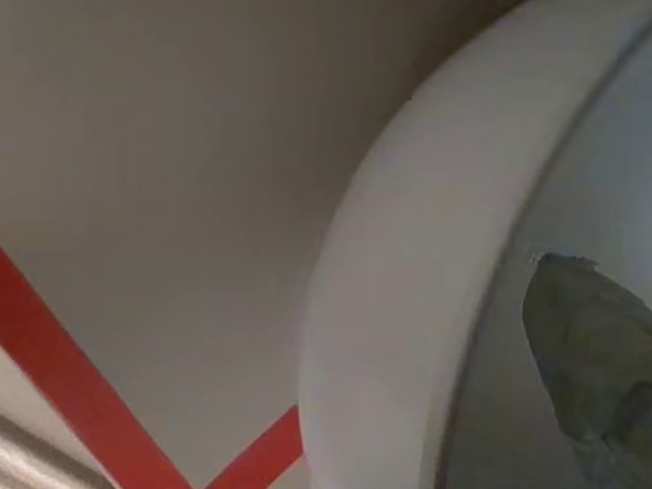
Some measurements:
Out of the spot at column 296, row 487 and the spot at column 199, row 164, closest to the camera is the spot at column 199, row 164.
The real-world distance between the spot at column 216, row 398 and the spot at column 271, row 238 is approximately 1.2 inches.
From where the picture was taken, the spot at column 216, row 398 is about 5.9 inches away.
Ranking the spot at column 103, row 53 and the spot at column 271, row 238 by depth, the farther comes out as the spot at column 271, row 238.
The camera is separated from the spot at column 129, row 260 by 5.4 inches.
